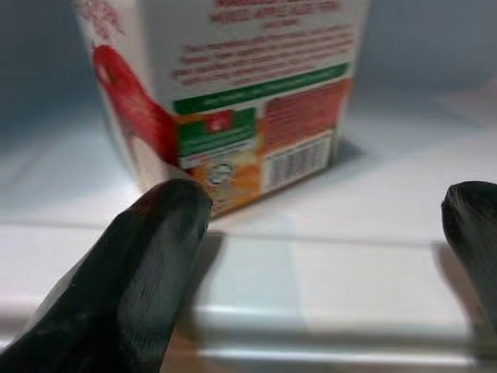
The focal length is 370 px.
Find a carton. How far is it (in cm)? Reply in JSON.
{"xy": [241, 87], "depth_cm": 10.3}
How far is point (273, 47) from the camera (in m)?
0.10
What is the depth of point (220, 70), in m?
0.10
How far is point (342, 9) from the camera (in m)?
0.11
